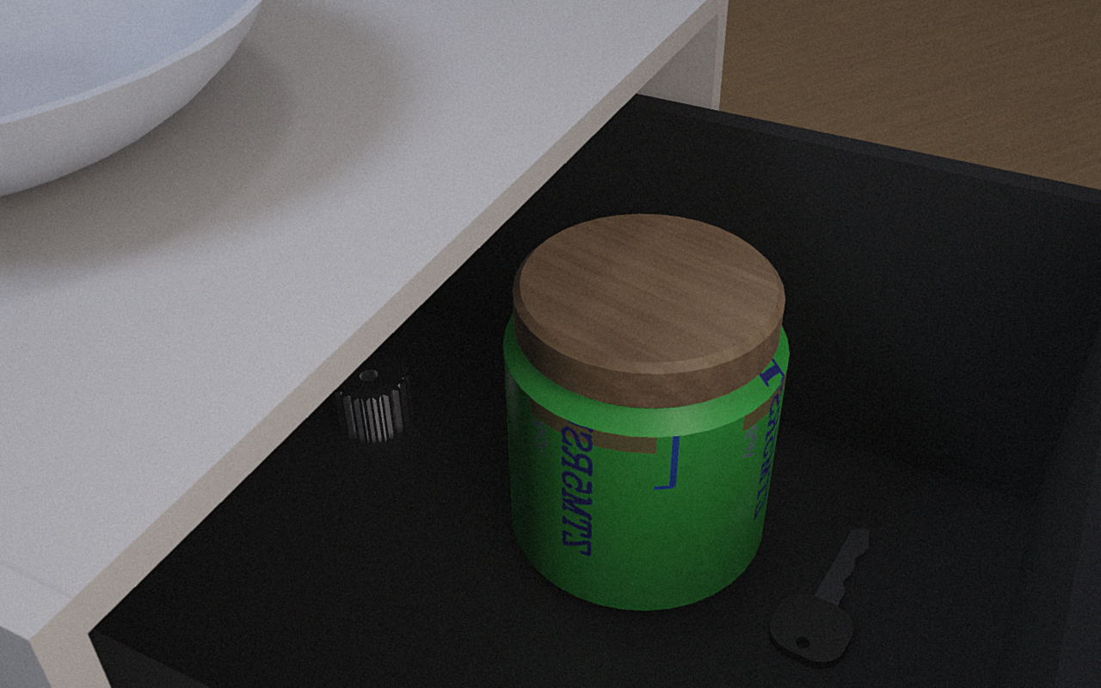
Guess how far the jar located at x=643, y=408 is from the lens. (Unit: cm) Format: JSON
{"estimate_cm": 27.9}
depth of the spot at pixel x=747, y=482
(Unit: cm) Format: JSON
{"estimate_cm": 30.4}
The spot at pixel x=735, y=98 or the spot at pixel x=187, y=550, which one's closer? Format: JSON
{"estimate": "spot at pixel x=187, y=550"}
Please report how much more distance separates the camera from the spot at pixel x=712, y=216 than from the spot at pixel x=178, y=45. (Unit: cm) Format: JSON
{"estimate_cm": 8.0}
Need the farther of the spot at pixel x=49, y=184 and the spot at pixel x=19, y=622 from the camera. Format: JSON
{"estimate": "spot at pixel x=49, y=184"}
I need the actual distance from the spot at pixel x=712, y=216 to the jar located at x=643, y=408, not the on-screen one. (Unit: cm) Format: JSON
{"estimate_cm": 9.9}
